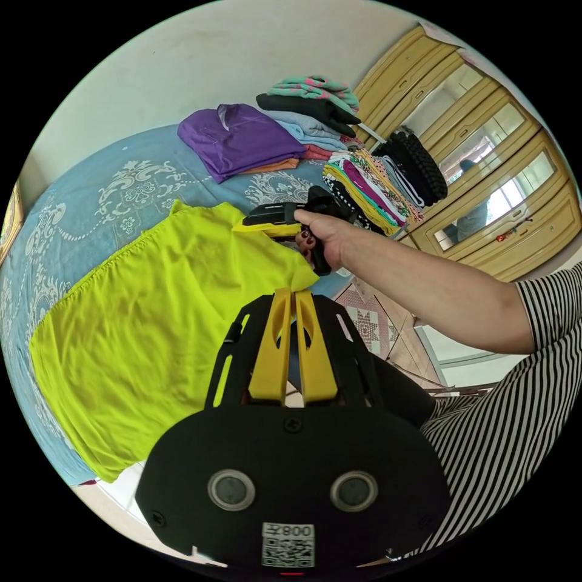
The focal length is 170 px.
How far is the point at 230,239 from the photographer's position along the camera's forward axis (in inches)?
11.50

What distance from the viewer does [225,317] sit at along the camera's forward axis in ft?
0.841
